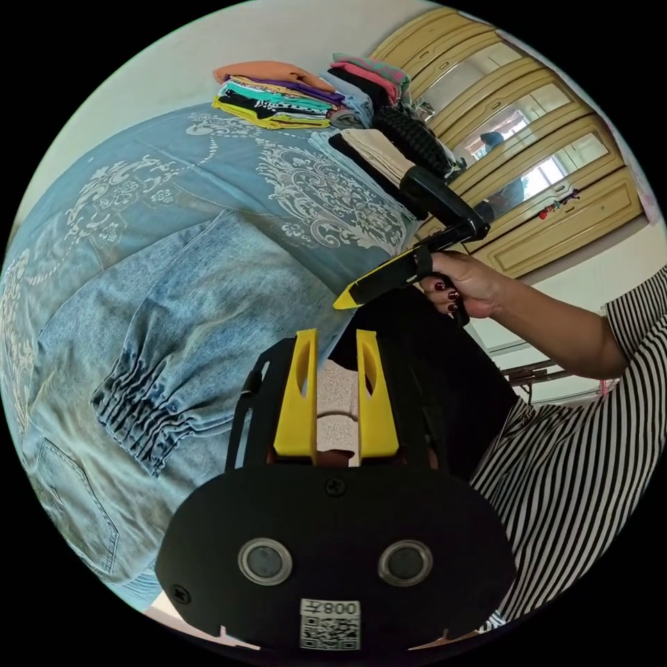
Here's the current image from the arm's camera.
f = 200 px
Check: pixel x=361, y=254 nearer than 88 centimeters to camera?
yes
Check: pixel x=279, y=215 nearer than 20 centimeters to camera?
no
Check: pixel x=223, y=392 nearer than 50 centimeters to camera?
yes
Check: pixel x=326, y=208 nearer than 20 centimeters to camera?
no
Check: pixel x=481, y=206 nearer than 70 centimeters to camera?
no
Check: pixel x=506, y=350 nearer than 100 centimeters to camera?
no
